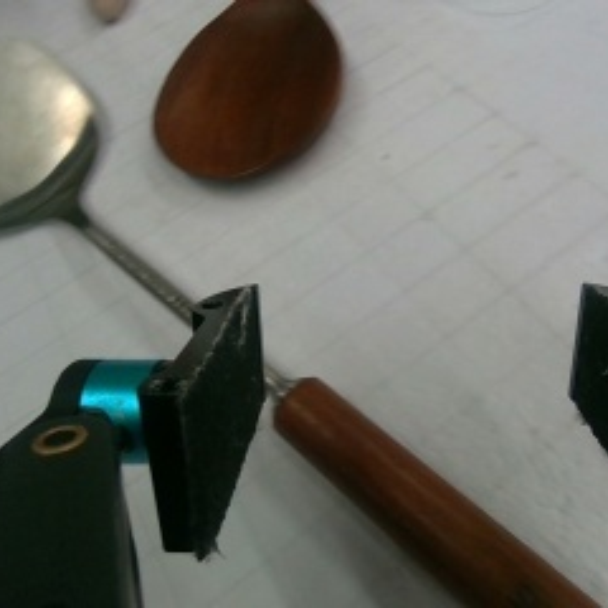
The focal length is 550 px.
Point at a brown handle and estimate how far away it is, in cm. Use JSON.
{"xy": [487, 566], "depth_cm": 11.0}
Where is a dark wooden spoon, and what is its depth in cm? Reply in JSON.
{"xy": [249, 97], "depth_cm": 21.0}
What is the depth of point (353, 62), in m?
0.226
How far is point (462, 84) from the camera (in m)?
0.210
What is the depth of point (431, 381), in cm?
15.1
